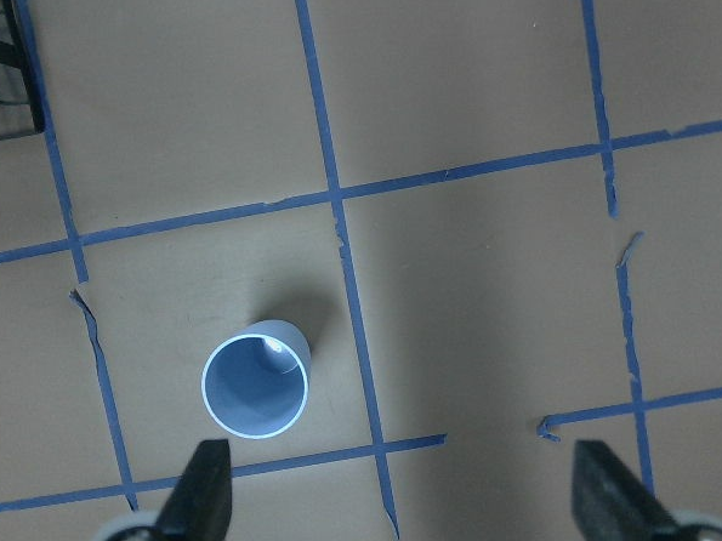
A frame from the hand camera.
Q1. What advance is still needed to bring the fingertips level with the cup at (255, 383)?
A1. Around 322 mm

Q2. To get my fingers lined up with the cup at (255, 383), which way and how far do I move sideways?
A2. 101 mm left

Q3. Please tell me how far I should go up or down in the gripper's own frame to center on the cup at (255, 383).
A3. 95 mm down

